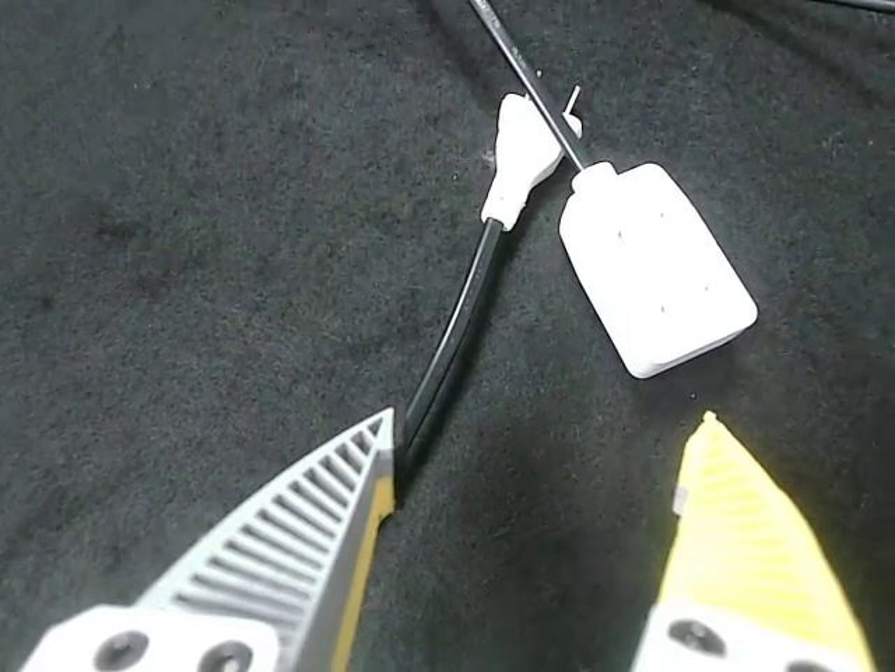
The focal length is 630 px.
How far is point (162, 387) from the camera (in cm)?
17.3
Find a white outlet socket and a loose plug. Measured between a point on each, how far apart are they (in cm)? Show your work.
White outlet socket: at (656, 270), depth ~ 15.3 cm
Loose plug: at (516, 157), depth ~ 17.8 cm
Difference across the image ~ 4.6 cm
Depth difference = 17.8 - 15.3 = 2.5 cm
Straight-line distance = sqrt(difference across the image**2 + depth difference**2) = sqrt(4.6**2 + 2.5**2) = 5.2 cm
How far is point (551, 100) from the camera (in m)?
0.180
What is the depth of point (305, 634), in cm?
7.7
